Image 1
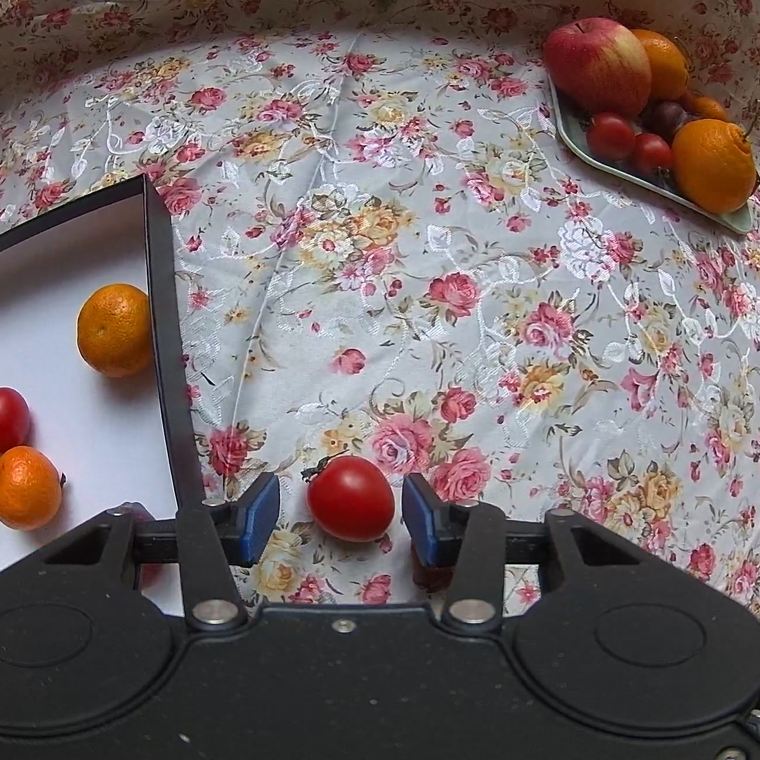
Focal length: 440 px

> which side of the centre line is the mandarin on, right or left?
left
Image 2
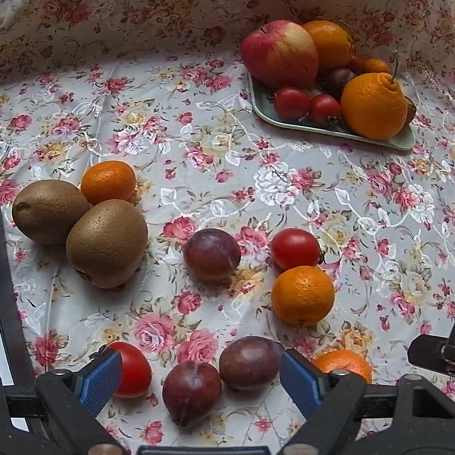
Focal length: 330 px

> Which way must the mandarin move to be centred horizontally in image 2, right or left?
left
